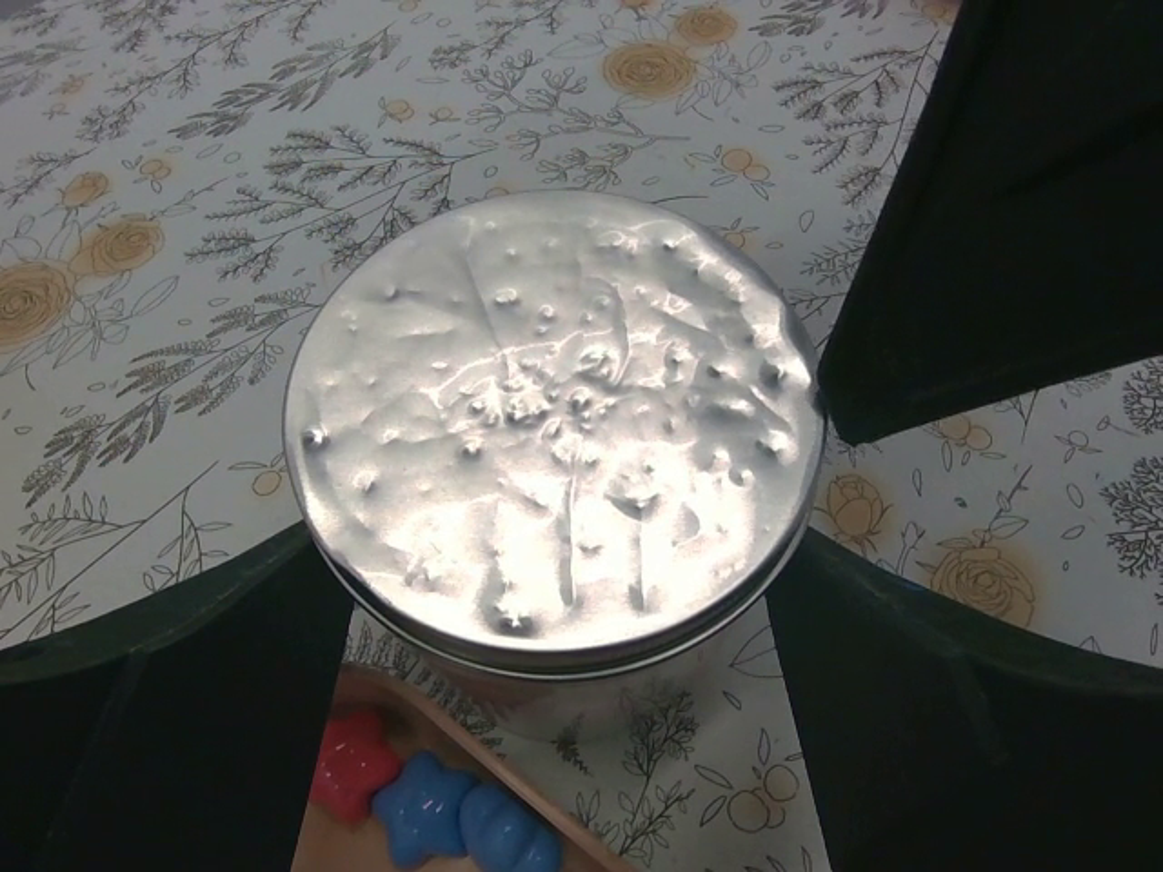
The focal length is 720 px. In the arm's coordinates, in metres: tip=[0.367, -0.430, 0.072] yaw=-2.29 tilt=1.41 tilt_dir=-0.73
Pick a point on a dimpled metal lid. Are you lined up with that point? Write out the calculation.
Dimpled metal lid: pixel (555, 422)
Spot straight below the gripper: (560, 528)
Offset right in the image ~ 0.000 m
Offset up in the image ~ -0.004 m
Image right, in the arm's axes = (cos(yaw), sin(yaw)) = (cos(-2.29), sin(-2.29)) = (-0.659, -0.752)
Image up, in the arm's axes = (-sin(yaw), cos(yaw)) = (0.752, -0.659)
Move = offset right * image right + offset up * image up = 0.000 * (-0.659, -0.752) + (-0.004) * (0.752, -0.659) = (-0.003, 0.003) m
Goal = tip + move = (0.367, -0.430) + (-0.003, 0.003) = (0.364, -0.427) m
Length of the move = sqrt((-0.003)**2 + 0.003**2) = 0.004 m
Lined up (within 0.02 m)? 0.004 < 0.02, so yes
